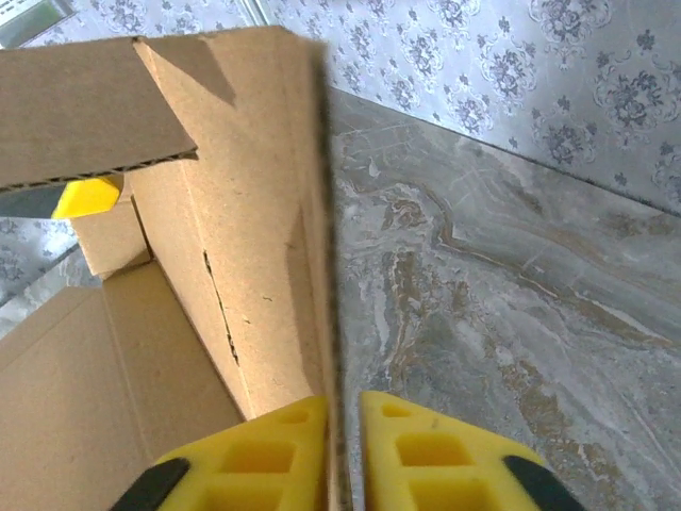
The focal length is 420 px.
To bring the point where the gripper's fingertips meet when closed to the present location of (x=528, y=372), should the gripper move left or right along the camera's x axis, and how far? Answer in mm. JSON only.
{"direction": "right", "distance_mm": 143}

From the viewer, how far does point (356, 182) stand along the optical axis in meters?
0.532

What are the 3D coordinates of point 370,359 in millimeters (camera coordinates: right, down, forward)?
(26, 93, 375)

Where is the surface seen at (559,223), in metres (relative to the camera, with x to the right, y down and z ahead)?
(0.204, -0.031, 0.388)

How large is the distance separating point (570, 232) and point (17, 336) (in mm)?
440

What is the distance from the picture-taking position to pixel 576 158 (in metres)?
0.399

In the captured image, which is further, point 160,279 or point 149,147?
point 160,279

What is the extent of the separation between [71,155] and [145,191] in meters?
0.145

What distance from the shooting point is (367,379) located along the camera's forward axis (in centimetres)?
36.4

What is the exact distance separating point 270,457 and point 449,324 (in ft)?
1.033

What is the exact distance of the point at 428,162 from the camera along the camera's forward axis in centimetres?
50.7

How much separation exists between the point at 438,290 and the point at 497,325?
0.209 feet

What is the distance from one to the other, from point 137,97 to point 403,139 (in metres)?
0.480

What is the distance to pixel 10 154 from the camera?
0.088 meters

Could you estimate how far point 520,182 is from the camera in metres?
0.435

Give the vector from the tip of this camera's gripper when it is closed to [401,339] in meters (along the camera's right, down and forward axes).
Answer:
(0.053, 0.040, 0.283)

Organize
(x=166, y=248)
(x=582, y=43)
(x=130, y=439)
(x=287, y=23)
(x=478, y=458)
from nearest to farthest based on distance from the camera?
(x=478, y=458) < (x=130, y=439) < (x=166, y=248) < (x=582, y=43) < (x=287, y=23)

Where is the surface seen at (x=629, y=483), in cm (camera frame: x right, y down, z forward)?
(18.0, 14.3, 25.8)

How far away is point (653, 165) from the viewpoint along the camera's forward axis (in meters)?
0.341

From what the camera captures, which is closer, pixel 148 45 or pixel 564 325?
pixel 148 45

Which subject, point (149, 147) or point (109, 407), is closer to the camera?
point (149, 147)

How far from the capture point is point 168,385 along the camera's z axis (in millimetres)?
208

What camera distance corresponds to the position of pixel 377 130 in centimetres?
58.5

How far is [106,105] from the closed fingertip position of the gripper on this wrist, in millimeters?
92

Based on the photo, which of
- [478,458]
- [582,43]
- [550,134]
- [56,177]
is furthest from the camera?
[550,134]

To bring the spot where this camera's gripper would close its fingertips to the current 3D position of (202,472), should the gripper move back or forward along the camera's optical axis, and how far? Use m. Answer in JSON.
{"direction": "back", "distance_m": 0.032}

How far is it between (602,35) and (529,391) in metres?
0.269
